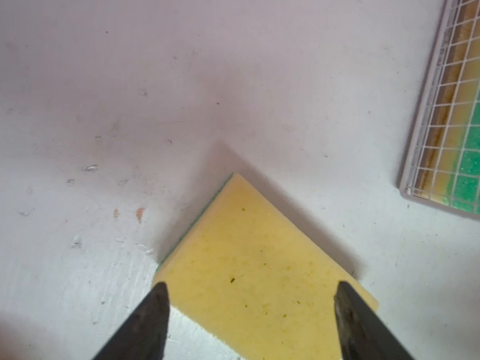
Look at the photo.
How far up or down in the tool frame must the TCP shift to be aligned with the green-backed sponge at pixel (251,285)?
down 3.9cm
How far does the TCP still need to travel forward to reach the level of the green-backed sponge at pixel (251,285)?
3.5cm
